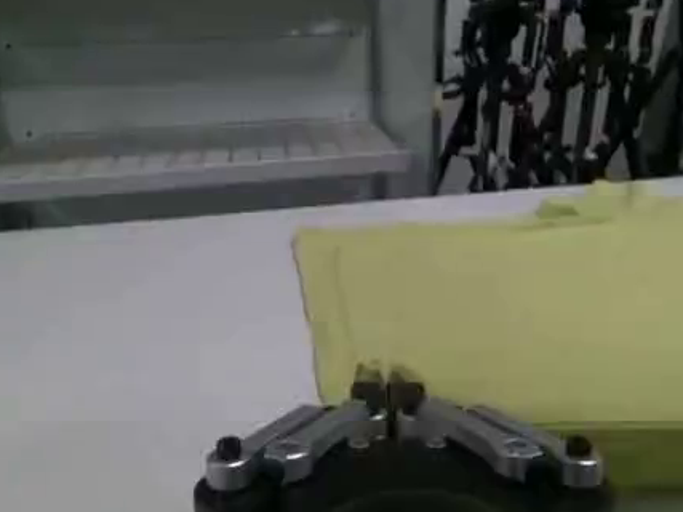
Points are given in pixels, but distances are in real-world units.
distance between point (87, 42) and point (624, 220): 120.9 cm
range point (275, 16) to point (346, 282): 104.0 cm
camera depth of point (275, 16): 128.0 cm
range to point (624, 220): 55.3 cm
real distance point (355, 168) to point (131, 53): 63.7 cm
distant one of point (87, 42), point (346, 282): point (87, 42)
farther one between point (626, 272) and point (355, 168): point (355, 168)
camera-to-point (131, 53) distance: 125.8 cm
